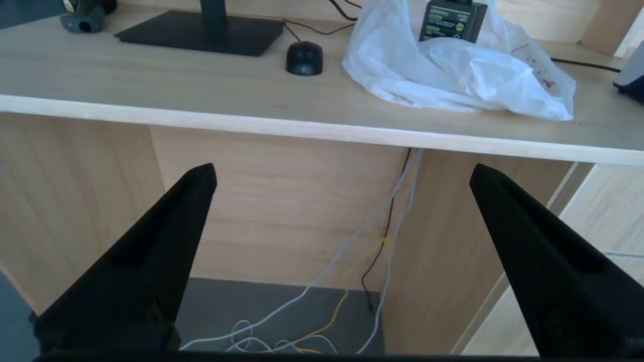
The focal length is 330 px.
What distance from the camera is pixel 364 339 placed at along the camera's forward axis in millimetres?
1086

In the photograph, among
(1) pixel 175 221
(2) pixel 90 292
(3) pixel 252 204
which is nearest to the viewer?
(2) pixel 90 292

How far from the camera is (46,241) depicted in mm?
639

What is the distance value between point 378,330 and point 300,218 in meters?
0.471

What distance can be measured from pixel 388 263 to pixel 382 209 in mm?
220

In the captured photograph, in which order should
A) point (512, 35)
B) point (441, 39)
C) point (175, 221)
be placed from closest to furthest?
point (175, 221) → point (441, 39) → point (512, 35)

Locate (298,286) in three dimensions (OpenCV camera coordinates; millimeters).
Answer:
(-70, 359, 1216)

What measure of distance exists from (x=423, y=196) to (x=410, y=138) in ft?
1.612

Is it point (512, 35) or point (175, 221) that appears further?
point (512, 35)

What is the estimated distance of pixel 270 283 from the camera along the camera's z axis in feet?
3.969

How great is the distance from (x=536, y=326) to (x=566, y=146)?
328 millimetres

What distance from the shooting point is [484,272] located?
0.519m

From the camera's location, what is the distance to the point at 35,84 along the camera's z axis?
1.196 ft

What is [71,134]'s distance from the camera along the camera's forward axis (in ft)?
1.988

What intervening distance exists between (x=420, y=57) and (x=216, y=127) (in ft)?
0.761

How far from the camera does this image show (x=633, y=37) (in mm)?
610

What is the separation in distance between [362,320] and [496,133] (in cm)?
93.0

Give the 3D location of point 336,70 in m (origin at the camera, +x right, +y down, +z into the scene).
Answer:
(0.026, -0.161, 0.447)

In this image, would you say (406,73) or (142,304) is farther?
(406,73)

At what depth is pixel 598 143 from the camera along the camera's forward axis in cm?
34.2

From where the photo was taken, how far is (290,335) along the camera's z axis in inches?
42.72

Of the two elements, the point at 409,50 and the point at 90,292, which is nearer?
the point at 90,292

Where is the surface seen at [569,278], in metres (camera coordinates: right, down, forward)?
(0.060, 0.021, 0.078)
